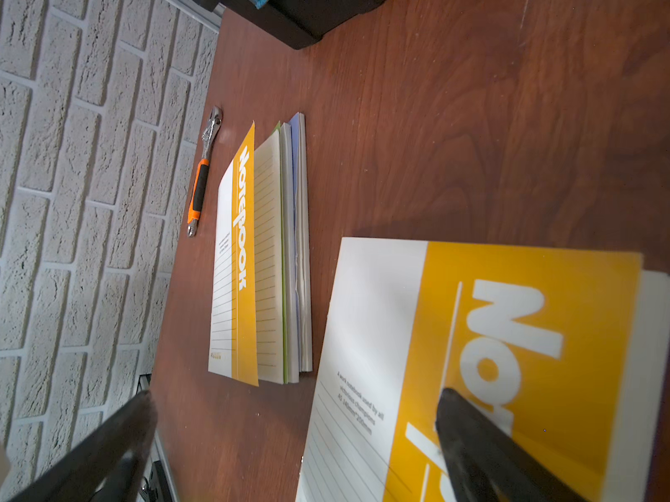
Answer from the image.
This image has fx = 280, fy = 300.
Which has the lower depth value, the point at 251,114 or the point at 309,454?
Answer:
Measured from the camera, the closer of the point at 251,114 and the point at 309,454 is the point at 309,454.
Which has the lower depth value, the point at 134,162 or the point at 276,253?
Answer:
Measured from the camera, the closer of the point at 134,162 and the point at 276,253 is the point at 276,253.
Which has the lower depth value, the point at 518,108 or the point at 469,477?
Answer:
Measured from the camera, the closer of the point at 518,108 and the point at 469,477 is the point at 469,477.
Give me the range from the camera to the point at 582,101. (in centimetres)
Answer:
The point at 582,101 sits 12.8 cm from the camera.
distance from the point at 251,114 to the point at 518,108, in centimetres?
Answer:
The distance separating the point at 251,114 and the point at 518,108 is roughly 30.0 cm.
